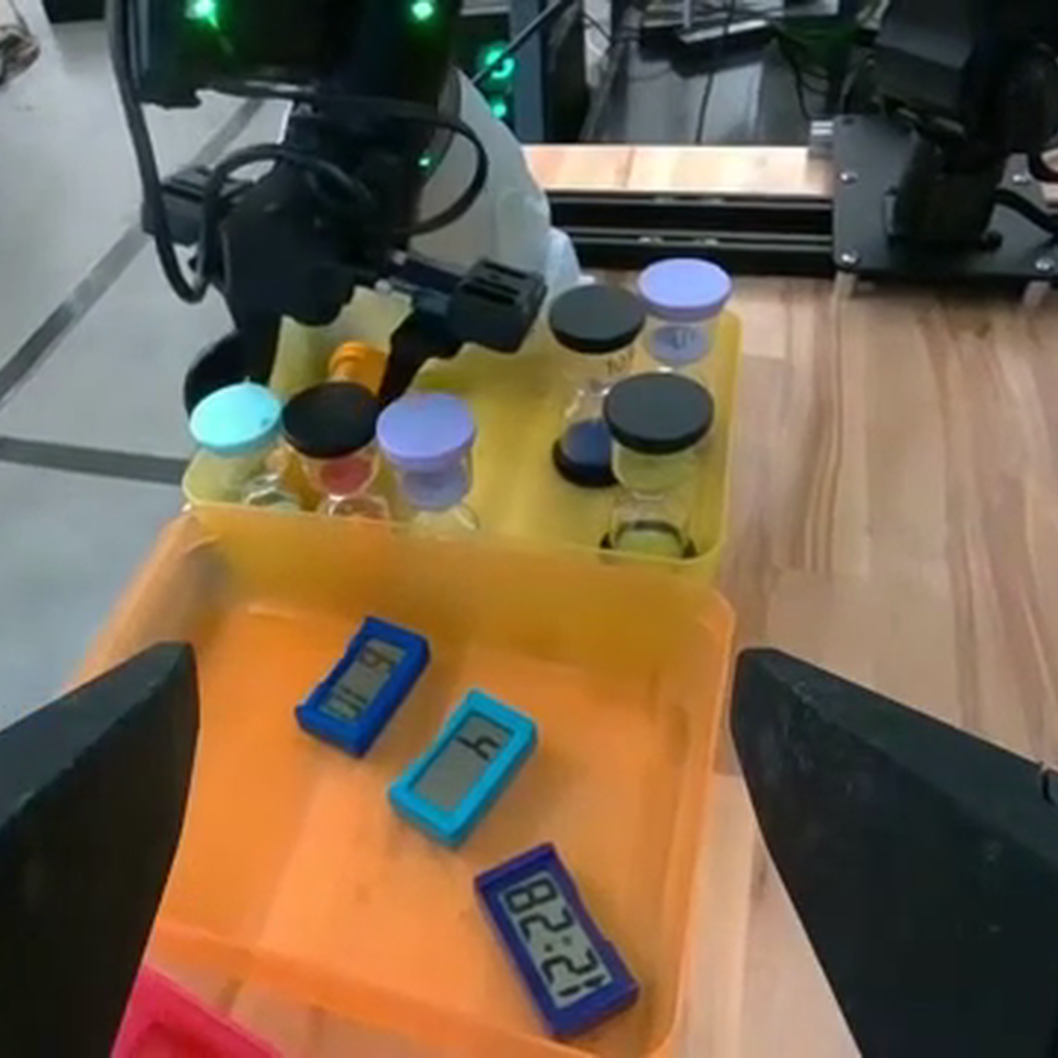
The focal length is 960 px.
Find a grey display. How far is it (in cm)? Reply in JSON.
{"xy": [571, 968], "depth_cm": 33.7}
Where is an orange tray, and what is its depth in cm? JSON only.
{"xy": [321, 909], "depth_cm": 37.8}
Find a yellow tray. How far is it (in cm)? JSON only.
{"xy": [530, 509], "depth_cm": 51.4}
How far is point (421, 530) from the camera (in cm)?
42.5
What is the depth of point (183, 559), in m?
0.459
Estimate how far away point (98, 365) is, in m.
2.217
